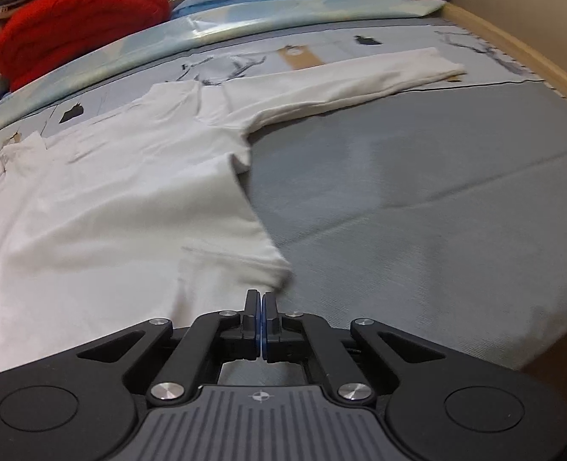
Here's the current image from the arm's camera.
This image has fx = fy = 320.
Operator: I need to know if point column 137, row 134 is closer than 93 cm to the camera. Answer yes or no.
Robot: yes
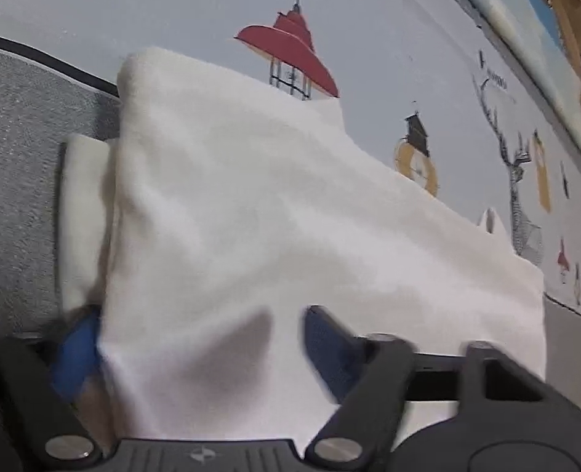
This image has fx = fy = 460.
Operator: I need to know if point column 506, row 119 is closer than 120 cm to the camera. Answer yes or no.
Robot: yes
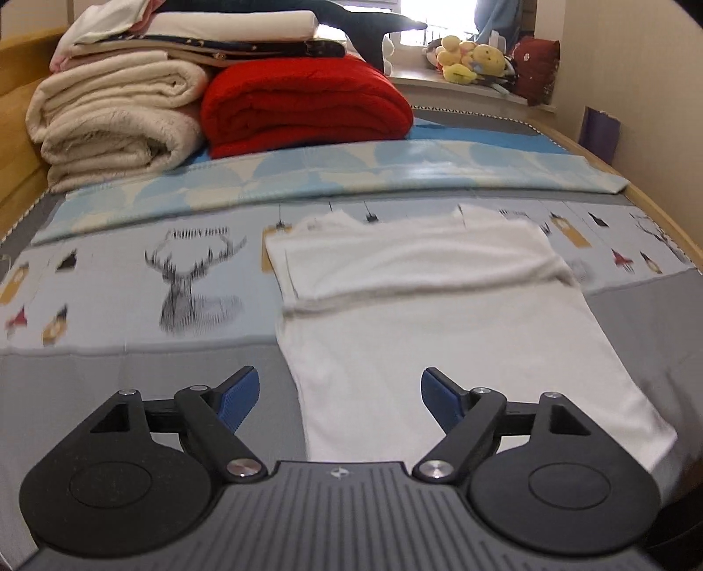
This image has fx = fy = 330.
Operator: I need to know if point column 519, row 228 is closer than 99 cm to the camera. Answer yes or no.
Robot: yes
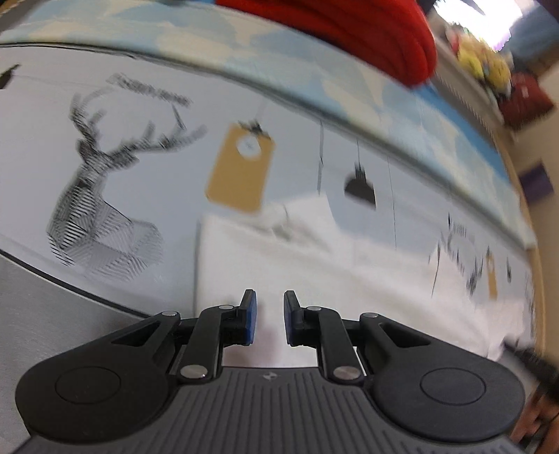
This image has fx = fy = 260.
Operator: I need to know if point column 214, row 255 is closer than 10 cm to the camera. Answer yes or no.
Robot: no
